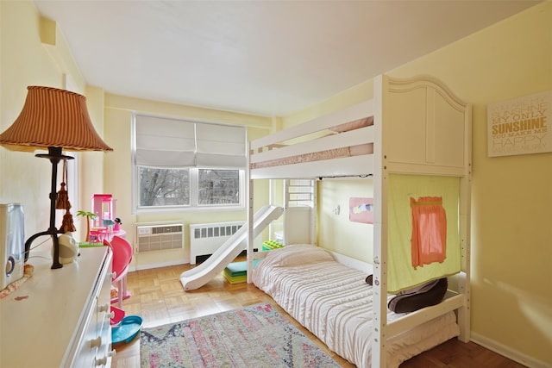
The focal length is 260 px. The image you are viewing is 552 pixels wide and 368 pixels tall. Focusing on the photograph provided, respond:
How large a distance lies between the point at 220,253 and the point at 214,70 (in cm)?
233

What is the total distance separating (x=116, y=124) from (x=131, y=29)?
195 centimetres

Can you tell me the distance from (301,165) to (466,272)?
1.61 meters

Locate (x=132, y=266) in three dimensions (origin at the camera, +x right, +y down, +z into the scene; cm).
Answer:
(-210, 121, 377)

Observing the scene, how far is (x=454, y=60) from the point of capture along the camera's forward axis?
227 centimetres

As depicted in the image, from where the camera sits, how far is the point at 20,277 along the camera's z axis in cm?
101

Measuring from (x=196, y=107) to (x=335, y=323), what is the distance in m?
3.56

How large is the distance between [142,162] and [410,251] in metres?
3.64

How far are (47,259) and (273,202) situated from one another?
3.66m

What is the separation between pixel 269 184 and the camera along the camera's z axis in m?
4.83

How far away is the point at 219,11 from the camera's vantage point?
6.15 feet

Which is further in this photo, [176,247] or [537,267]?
[176,247]

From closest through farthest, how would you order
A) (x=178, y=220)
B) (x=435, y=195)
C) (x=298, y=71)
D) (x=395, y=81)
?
(x=395, y=81), (x=435, y=195), (x=298, y=71), (x=178, y=220)

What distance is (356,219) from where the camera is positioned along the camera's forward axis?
3.29m

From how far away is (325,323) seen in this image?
2.10 metres

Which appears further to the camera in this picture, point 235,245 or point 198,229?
point 198,229

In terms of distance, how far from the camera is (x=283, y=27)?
2043 mm

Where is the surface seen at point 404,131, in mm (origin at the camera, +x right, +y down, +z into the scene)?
(845, -345, 1689)

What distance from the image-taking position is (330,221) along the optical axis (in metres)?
3.73

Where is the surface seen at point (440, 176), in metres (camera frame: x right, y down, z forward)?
(1.25, -0.06, 1.97)

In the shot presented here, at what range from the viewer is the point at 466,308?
6.84 feet

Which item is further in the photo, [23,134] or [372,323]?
[372,323]

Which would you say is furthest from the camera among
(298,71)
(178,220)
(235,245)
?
(178,220)
